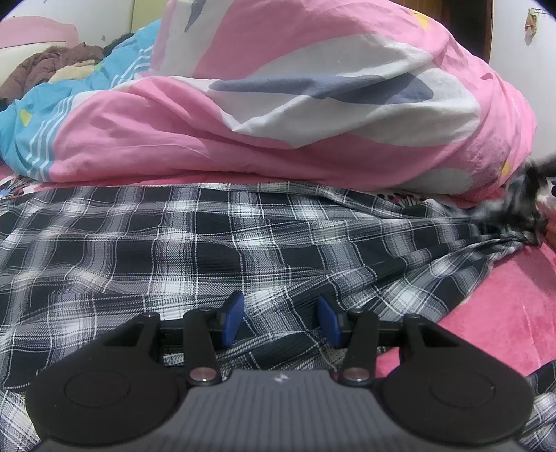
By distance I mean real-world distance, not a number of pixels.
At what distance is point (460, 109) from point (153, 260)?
353mm

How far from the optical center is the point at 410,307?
0.520ft

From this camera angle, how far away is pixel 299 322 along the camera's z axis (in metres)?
0.14

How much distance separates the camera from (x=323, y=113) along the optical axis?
0.23 m

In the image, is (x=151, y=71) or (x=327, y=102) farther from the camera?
(x=151, y=71)

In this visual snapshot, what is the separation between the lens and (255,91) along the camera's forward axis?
0.23m

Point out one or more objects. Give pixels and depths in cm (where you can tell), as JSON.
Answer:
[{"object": "pink bed sheet", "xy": [503, 306]}, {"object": "black-and-white plaid shirt", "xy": [208, 243], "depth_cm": 18.7}]

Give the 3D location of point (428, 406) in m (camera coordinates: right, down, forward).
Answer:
(0.035, 0.039, 0.043)

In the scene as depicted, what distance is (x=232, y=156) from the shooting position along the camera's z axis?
277 mm

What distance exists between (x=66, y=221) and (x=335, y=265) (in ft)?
0.77

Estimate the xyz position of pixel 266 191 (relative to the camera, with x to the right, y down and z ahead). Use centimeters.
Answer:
(-1.4, -5.0, 27.6)

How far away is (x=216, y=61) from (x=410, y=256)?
31.7 cm

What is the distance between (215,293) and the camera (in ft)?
0.50

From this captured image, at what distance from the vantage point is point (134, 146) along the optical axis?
25.4cm

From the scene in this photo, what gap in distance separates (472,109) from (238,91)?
289 millimetres

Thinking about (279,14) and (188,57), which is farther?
(188,57)

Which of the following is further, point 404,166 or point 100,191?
point 404,166

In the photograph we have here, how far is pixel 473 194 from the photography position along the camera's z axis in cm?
31.4
